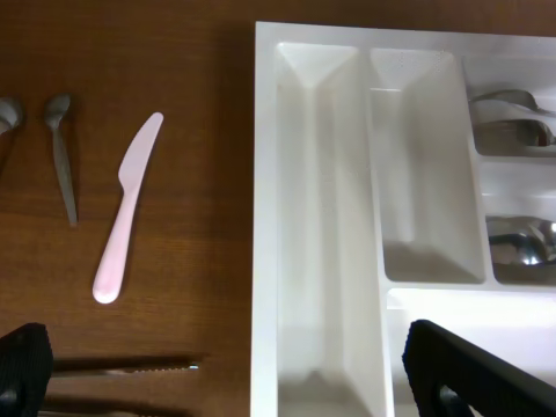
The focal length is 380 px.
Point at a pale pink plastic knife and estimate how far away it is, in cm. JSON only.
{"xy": [109, 276], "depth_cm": 30.4}
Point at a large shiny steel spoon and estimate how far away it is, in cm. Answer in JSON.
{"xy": [4, 110], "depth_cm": 33.5}
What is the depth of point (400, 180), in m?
0.340
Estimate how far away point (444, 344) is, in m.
0.079
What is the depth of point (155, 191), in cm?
32.9
